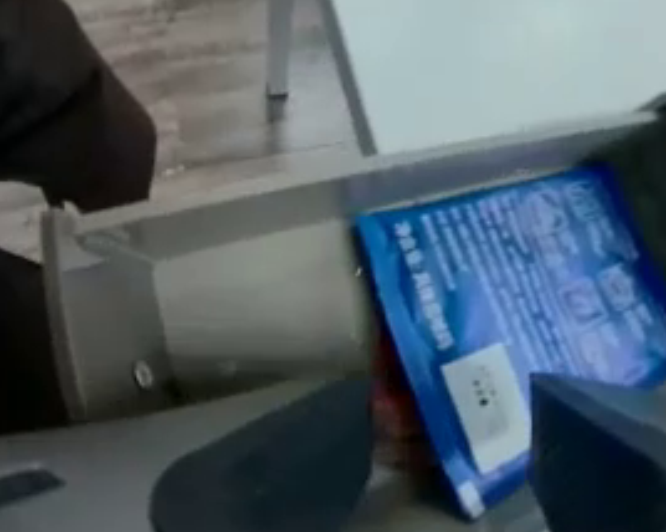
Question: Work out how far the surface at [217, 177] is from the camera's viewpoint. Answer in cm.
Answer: 89.5 cm.

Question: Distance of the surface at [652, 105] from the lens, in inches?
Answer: 3.8 in.

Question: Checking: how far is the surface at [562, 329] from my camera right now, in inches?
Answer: 4.5 in.

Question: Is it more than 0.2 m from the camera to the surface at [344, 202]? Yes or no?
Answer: No.

